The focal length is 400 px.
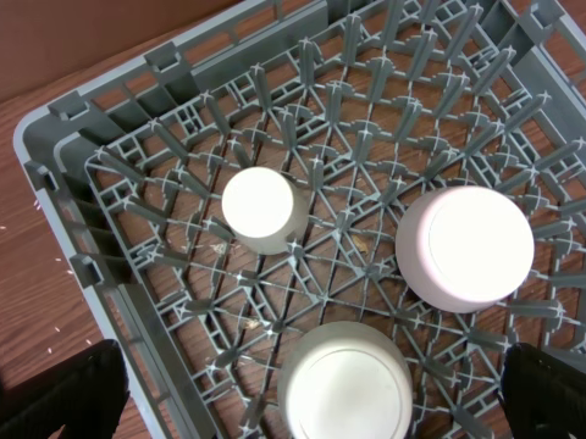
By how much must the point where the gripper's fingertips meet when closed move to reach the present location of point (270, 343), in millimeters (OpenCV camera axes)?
(-27, 91, 307)

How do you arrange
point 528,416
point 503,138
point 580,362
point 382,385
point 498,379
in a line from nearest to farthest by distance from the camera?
1. point 528,416
2. point 382,385
3. point 580,362
4. point 498,379
5. point 503,138

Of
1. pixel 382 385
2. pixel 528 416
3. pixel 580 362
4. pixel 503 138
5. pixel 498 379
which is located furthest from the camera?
pixel 503 138

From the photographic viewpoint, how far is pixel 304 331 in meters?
0.401

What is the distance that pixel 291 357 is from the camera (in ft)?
1.115

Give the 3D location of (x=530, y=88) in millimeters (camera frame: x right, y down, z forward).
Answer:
(260, -144, 417)

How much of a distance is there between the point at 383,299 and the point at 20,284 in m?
0.385

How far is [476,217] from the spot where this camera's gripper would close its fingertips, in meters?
0.277

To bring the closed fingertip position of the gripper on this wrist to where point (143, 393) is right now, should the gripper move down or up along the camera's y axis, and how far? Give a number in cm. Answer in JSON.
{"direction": "down", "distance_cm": 9.8}

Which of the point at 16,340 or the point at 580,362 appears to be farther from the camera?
the point at 16,340

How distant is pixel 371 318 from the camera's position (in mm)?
396

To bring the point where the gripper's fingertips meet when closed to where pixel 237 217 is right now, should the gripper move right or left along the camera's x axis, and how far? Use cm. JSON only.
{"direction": "left", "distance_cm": 4.8}

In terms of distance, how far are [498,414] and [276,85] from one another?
1.363 ft

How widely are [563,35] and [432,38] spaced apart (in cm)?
11.7

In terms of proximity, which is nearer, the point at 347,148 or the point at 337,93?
the point at 337,93

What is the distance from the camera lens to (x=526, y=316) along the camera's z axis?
39.1cm

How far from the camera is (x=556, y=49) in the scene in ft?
1.265

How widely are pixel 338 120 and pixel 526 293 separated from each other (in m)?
0.268

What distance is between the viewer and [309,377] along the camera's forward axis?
12.12 inches

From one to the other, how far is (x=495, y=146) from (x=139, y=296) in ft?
1.316

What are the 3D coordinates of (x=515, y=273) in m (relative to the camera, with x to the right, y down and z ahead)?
(0.183, 0.045, 0.315)

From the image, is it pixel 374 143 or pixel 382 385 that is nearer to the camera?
pixel 382 385

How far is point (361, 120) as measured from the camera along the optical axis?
43.8 centimetres

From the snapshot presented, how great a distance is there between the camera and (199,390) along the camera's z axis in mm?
393

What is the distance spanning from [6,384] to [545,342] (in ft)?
1.795

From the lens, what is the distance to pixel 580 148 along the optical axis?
381mm

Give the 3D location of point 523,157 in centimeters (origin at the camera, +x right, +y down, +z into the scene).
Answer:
(24.9, -6.7, 41.3)
